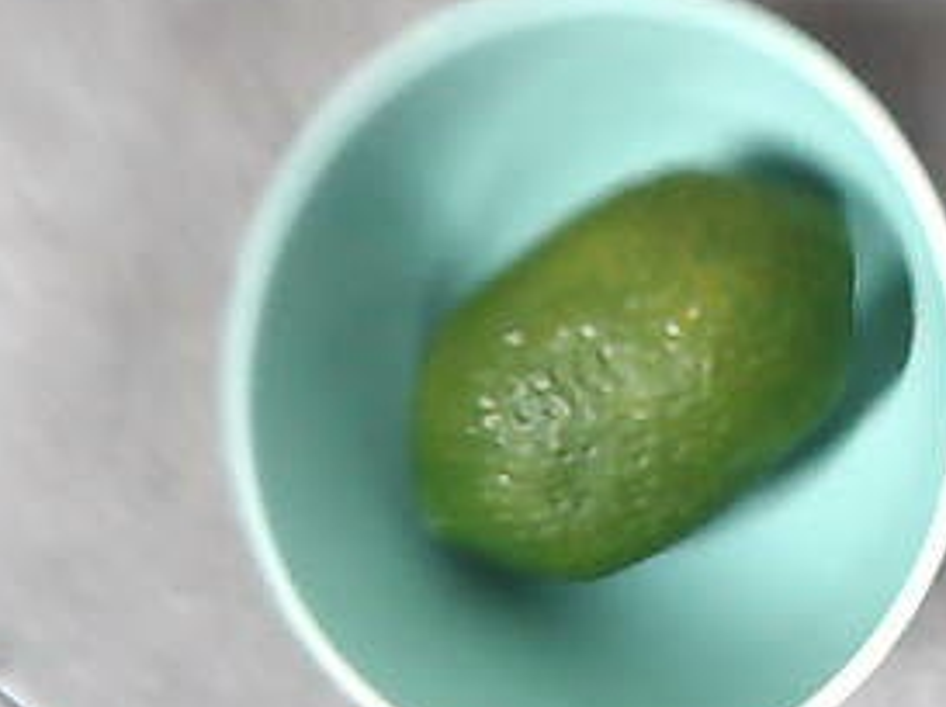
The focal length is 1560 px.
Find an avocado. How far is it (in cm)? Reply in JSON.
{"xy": [635, 369], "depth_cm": 23.8}
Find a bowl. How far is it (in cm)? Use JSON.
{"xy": [261, 334], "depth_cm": 26.4}
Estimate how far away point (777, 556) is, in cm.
26.1
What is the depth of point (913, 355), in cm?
25.7
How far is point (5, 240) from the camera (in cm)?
34.2
